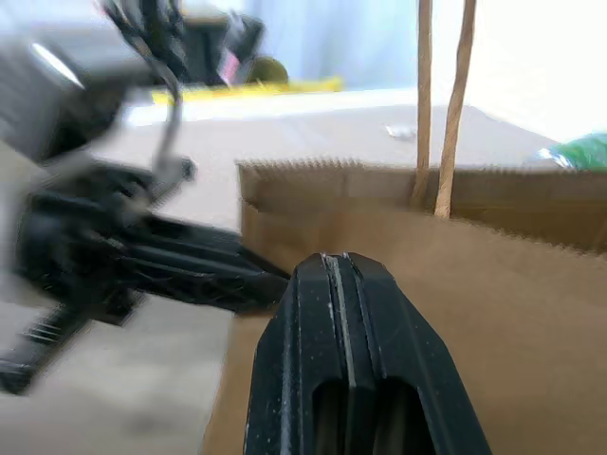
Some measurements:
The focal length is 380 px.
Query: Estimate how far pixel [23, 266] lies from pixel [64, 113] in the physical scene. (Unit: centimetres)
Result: About 5.6 centimetres.
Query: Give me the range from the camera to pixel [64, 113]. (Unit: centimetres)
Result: About 10.3 centimetres.
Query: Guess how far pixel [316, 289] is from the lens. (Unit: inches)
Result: Looks like 2.8 inches.
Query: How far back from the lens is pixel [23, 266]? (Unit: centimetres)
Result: 12.3 centimetres from the camera.
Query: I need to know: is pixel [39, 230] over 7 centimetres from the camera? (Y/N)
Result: Y
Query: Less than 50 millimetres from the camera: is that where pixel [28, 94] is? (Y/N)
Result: N
